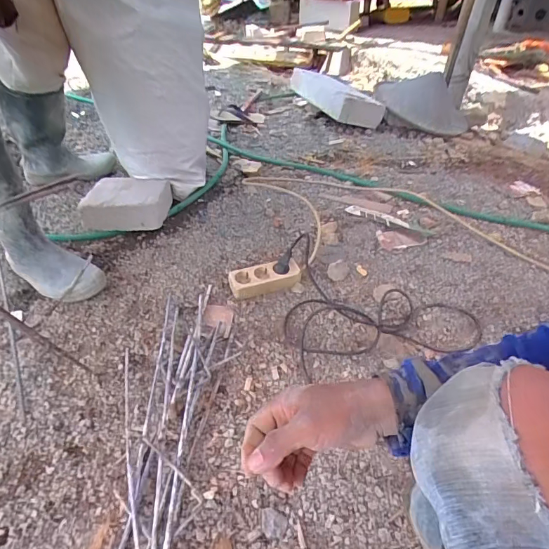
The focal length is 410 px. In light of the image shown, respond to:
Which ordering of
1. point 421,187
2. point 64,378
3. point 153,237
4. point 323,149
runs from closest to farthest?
point 64,378 → point 153,237 → point 421,187 → point 323,149

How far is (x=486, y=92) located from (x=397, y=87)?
0.789 m

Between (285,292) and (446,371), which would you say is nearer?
(446,371)

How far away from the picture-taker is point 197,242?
1.042 m

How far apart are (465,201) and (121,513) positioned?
4.072 feet

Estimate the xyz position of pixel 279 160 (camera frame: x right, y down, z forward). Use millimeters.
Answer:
(16, -409, 1467)

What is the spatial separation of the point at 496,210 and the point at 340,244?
1.803ft

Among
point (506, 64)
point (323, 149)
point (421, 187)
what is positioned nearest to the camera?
point (421, 187)

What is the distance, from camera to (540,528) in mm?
208

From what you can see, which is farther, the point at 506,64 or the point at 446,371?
the point at 506,64

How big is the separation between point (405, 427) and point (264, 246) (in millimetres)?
740

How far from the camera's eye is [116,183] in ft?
3.547

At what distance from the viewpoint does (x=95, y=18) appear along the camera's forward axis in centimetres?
78.4

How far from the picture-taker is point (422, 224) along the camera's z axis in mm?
1174

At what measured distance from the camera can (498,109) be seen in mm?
2323

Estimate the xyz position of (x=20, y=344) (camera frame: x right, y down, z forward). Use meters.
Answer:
(-0.466, 0.128, 0.751)

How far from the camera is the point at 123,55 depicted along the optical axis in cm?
83.3

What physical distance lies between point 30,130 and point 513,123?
231.7cm

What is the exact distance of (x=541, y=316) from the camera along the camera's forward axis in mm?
879

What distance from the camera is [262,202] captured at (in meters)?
1.215

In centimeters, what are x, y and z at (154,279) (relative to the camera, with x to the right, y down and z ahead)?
(-27.4, 1.2, 92.9)

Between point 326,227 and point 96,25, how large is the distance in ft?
2.232

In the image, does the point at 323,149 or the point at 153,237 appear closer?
the point at 153,237
